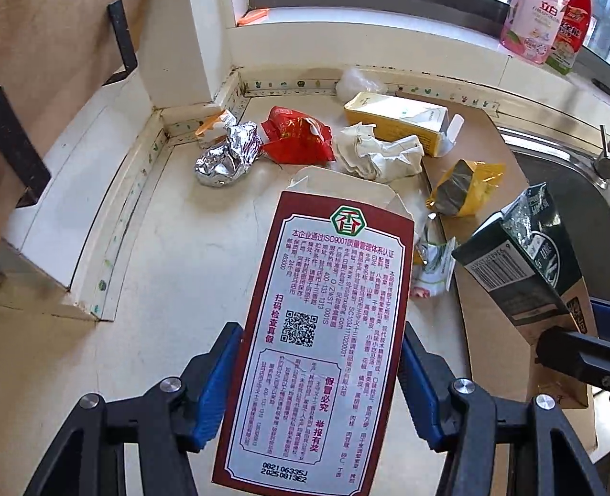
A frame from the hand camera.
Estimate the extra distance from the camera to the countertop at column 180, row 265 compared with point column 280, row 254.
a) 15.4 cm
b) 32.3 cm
a
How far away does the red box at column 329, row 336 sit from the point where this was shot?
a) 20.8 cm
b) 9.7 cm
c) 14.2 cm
b
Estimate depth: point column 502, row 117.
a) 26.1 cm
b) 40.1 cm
b
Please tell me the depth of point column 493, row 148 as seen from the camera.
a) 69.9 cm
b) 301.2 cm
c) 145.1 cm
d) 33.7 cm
d
